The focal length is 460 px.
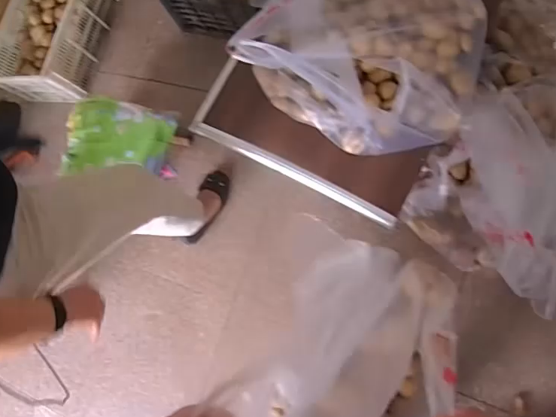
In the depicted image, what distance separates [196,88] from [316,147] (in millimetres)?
556

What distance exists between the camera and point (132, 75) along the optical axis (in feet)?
5.143

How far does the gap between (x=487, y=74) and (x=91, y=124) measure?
117.6cm

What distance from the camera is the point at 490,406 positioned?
48.52 inches

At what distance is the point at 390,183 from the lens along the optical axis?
109.4cm

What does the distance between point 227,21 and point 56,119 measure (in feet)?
2.144

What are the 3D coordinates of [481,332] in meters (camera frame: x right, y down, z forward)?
(0.623, 0.350, 1.276)

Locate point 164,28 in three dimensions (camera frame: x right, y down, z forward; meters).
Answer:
(-0.400, -0.681, 1.588)

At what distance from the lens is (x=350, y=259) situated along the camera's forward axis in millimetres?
700

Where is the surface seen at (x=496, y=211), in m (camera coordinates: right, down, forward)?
(0.492, -0.013, 0.967)

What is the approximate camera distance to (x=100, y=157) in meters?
1.220

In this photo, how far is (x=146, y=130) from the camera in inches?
48.22

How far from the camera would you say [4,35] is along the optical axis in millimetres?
1436

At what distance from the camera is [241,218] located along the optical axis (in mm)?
1419

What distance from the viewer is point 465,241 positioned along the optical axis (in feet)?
4.093
